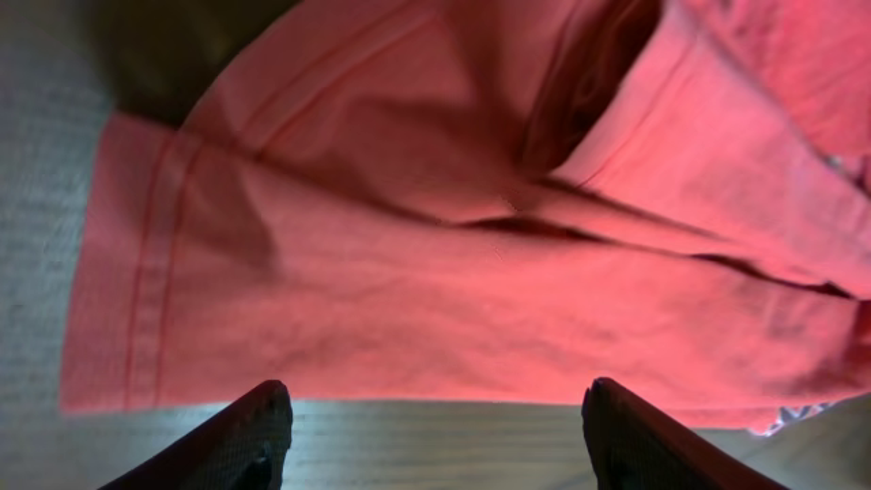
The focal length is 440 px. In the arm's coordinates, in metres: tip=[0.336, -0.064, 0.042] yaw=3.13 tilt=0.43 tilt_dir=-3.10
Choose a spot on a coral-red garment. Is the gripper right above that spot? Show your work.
Coral-red garment: at (306, 257)
Where the gripper would land: (376, 304)
Error right in the image ≈ -0.018 m
Error up in the image ≈ 0.018 m
Image right, in the arm's axes = (cos(yaw), sin(yaw)) = (cos(3.13), sin(3.13)) = (-1.000, 0.012)
Image up, in the arm's axes = (-sin(yaw), cos(yaw)) = (-0.012, -1.000)
Move = error right × image right + error up × image up = -0.018 × (-1.000, 0.012) + 0.018 × (-0.012, -1.000) = (0.018, -0.018) m
Target = tip + move = (0.336, -0.064) + (0.018, -0.018) = (0.354, -0.082) m
Distance to move = √(0.018² + (-0.018)²) = 0.025 m
Lined up (within 0.02 m)? 0.025 ≥ 0.02, so no
